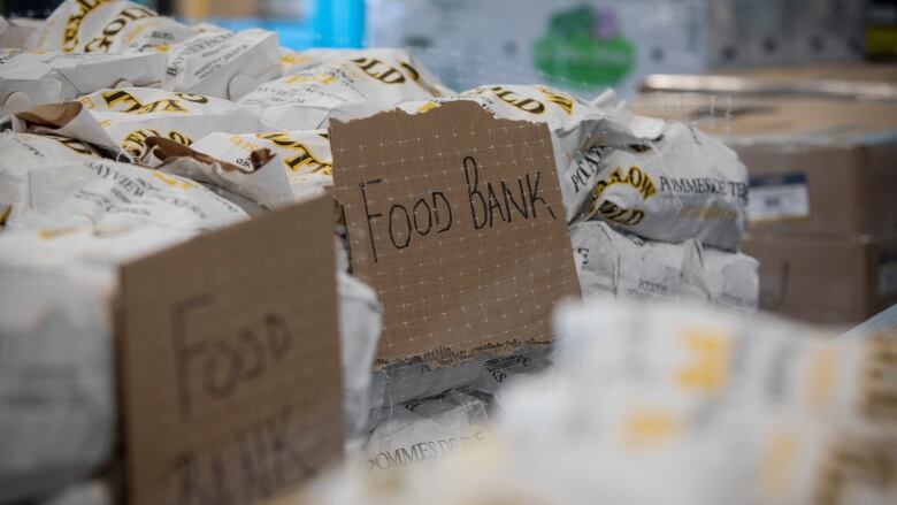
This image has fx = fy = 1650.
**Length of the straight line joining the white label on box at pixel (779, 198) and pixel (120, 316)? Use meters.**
1.52 metres.

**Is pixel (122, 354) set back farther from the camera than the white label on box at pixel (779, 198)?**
No.

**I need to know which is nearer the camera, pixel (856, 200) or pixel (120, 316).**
Pixel (120, 316).

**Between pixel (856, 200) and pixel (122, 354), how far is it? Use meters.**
1.53 metres.

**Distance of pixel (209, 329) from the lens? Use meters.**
1.42 metres.

